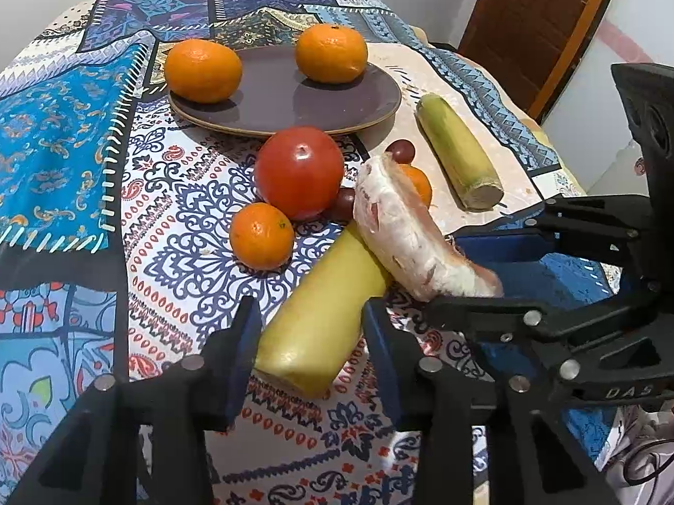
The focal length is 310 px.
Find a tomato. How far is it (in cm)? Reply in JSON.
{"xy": [300, 163], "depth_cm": 14.5}
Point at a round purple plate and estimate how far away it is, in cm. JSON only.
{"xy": [275, 98], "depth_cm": 23.9}
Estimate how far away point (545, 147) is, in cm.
27.7
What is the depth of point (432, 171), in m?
0.219
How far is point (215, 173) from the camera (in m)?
0.184
